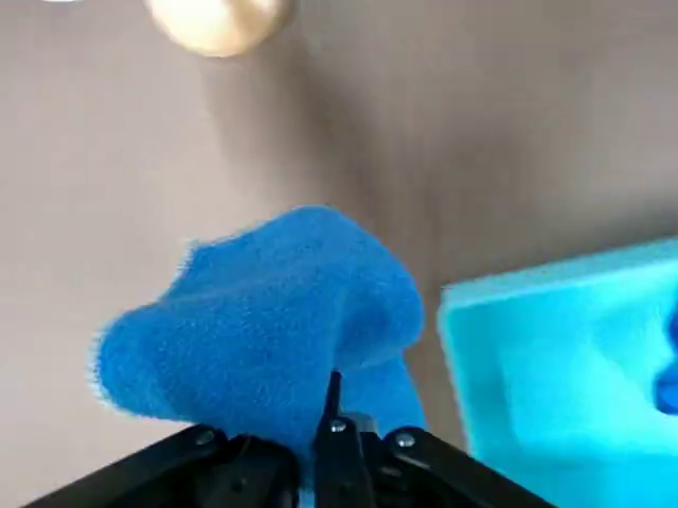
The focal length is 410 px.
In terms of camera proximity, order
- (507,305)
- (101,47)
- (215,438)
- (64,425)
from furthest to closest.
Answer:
(64,425) > (101,47) > (507,305) > (215,438)

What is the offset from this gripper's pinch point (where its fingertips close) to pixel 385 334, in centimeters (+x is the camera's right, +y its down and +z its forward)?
(2.4, -2.3, -0.7)

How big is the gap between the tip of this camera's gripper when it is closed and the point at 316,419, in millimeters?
50

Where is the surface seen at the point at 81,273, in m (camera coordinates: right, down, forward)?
(-0.313, 0.016, 0.491)

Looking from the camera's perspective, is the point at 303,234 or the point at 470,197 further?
the point at 470,197

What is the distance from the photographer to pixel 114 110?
1.468 ft

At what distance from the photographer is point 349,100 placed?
404 mm

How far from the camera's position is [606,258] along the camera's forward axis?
0.36 metres

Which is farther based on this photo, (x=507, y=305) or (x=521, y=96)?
(x=507, y=305)

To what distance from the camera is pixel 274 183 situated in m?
0.43

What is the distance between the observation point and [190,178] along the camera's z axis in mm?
446

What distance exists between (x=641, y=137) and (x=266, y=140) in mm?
352

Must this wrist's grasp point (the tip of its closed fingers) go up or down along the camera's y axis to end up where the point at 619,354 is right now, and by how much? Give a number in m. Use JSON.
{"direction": "down", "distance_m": 0.041}

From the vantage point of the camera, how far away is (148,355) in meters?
0.10

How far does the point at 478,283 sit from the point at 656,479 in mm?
252

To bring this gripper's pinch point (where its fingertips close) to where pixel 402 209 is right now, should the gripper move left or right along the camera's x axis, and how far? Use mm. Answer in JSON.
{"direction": "right", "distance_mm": 70}

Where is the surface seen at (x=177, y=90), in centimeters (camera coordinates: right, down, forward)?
(-17.3, -18.0, 43.2)

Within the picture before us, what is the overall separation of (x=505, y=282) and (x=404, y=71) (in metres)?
0.22

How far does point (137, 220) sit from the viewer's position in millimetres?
466

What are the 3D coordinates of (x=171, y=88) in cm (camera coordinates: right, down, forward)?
(-18.0, -18.2, 43.3)

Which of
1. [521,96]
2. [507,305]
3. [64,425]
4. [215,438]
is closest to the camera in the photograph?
[215,438]

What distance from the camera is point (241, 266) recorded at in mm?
132

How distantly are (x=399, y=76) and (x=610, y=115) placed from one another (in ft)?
0.64

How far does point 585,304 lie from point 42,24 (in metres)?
0.64

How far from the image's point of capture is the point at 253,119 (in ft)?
1.39

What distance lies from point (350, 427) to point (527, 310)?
348 millimetres

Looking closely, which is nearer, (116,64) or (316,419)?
(316,419)
